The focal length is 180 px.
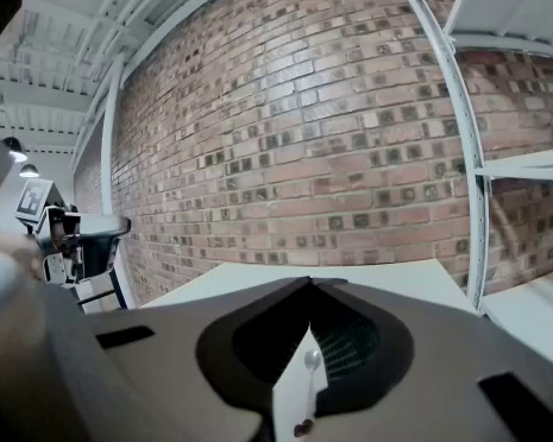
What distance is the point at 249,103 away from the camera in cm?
62.1

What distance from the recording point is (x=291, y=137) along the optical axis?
1.849ft

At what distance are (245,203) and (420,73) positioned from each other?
2.526 feet

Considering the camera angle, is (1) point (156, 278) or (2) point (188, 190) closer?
(2) point (188, 190)

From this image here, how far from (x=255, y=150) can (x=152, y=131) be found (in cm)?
88.0

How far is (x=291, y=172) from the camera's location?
58.9cm

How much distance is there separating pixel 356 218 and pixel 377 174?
151 mm

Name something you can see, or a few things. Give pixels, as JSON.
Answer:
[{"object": "spoon", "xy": [309, 360]}]

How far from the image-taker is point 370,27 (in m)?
0.339

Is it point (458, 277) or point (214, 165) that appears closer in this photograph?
point (458, 277)

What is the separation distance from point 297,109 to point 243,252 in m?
0.593

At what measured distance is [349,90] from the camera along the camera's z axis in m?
0.439

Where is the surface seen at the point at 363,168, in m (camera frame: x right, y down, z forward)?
(0.257, -0.154, 0.475)

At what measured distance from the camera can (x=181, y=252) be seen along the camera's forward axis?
0.998 m

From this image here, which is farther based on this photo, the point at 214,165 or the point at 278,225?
the point at 214,165

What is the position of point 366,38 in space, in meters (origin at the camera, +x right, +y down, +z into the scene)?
(0.282, -0.607, 0.359)

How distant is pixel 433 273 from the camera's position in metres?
0.365

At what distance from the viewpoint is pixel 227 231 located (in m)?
0.781
